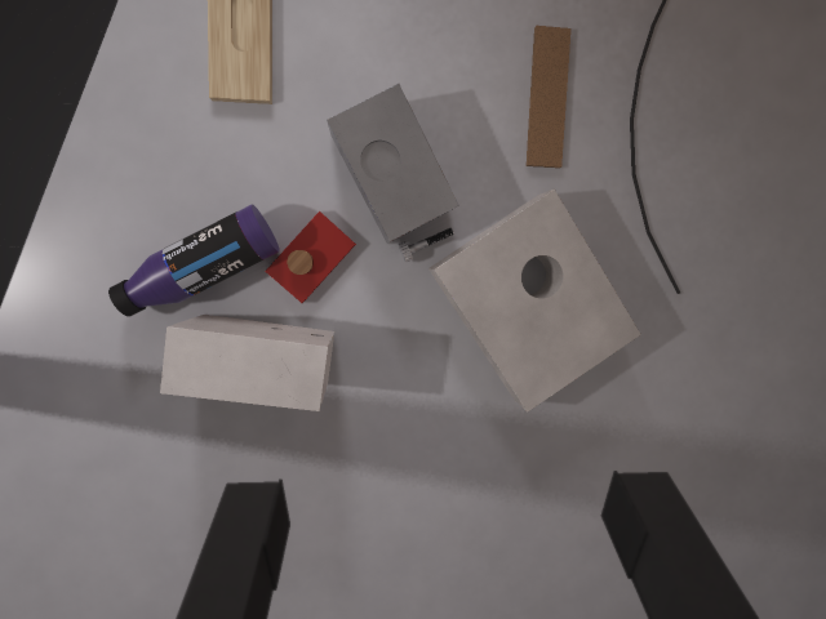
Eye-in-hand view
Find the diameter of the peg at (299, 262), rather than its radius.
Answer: about 2.2 centimeters
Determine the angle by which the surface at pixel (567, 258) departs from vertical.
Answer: about 89°
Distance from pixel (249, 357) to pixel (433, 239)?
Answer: about 19.7 centimeters
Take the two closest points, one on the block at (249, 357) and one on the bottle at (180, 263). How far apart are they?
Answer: about 1.8 centimeters
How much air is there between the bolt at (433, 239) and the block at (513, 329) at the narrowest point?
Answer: about 1.4 centimeters
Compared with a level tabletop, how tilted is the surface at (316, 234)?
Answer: about 0°
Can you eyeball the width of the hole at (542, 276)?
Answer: about 4.0 centimeters
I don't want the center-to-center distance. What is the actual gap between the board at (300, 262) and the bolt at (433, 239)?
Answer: about 3.9 centimeters
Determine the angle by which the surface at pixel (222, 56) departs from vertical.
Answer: about 90°
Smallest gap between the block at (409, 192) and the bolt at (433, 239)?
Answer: about 0.5 centimeters
